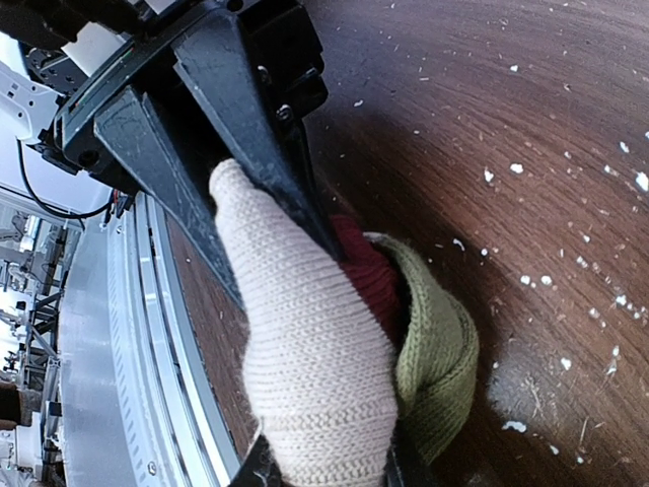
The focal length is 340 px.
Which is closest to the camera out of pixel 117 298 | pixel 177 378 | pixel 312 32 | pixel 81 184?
pixel 312 32

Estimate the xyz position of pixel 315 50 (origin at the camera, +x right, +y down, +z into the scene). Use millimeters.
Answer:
(-5, -72, 117)

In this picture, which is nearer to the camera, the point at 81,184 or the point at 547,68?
the point at 547,68

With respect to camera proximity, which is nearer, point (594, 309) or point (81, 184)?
point (594, 309)

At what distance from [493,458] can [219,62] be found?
0.424 ft

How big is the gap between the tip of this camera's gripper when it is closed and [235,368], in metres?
0.08

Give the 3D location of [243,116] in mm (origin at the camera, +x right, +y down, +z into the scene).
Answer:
(-21, -30, 78)

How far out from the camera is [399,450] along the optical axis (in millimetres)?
61

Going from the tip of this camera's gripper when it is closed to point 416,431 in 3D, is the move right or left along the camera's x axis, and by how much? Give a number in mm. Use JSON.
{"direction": "right", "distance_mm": 20}

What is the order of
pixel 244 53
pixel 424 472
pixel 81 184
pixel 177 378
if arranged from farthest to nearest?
pixel 81 184, pixel 177 378, pixel 244 53, pixel 424 472

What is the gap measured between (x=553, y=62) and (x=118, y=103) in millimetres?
143

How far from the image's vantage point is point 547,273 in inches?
3.20

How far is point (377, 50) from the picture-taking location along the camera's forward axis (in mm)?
153

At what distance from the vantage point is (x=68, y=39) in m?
0.06

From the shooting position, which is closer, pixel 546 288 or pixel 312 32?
pixel 546 288

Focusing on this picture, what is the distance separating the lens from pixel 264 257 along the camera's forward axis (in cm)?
7.0

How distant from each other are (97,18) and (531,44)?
14.5 centimetres

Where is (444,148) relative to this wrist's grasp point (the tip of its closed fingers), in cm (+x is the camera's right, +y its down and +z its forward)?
(3.9, -8.7, 2.2)

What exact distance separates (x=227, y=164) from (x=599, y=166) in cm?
10.2

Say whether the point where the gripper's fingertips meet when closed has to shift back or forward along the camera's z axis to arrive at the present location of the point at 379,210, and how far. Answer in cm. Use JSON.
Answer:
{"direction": "forward", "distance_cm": 3.4}

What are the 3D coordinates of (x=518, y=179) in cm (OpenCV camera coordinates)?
(5.8, -1.9, 9.4)

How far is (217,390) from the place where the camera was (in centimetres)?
15.9

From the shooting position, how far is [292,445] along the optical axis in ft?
0.19

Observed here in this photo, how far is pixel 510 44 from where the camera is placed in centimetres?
10.5

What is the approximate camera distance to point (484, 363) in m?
0.09

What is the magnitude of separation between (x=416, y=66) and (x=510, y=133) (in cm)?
5.8

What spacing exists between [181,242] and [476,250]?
0.658 ft
